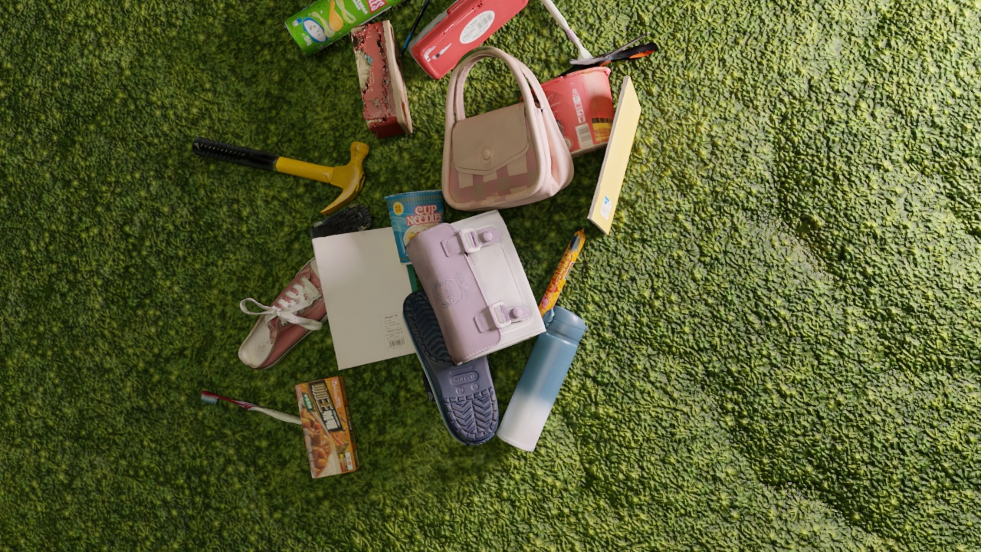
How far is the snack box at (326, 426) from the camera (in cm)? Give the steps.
Edge pixels: (317, 379), (335, 475)
Physical size parallel to the image plane: about 15.6 cm
Size in the image = sqrt((335 - 317)^2 + (475 - 379)^2) = 98 px
Focal length: about 700 px
Distance from the camera = focal length * physical size / size in the image = 700 * 15.6 / 98 = 111.4 cm
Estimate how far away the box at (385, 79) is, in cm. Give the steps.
Edge pixels: (371, 23), (390, 136)
Physical size parallel to the image plane: about 18.3 cm
Size in the image = sqrt((390 - 371)^2 + (136 - 23)^2) = 115 px
Distance from the camera = focal length * physical size / size in the image = 700 * 18.3 / 115 = 111.4 cm
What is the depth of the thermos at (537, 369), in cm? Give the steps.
Edge pixels: (570, 311), (512, 446)
Physical size parallel to the image plane: about 22.4 cm
Size in the image = sqrt((570 - 512)^2 + (446 - 311)^2) = 147 px
Distance from the camera = focal length * physical size / size in the image = 700 * 22.4 / 147 = 106.7 cm
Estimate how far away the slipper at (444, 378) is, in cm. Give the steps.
Edge pixels: (422, 290), (475, 444)
Physical size parallel to the image plane: about 25.1 cm
Size in the image = sqrt((475 - 422)^2 + (444 - 290)^2) = 163 px
Distance from the camera = focal length * physical size / size in the image = 700 * 25.1 / 163 = 107.8 cm
